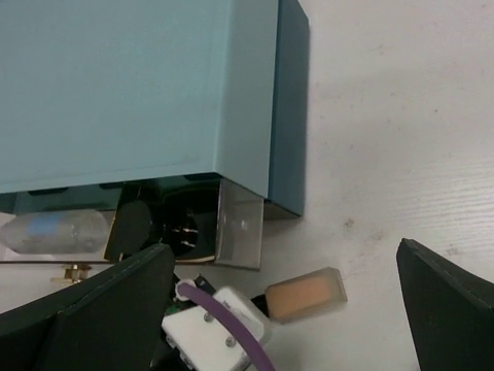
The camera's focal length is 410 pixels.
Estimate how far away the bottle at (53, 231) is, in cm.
38.0
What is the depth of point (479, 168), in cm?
36.3
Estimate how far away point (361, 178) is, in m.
0.402
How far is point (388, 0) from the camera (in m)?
0.441
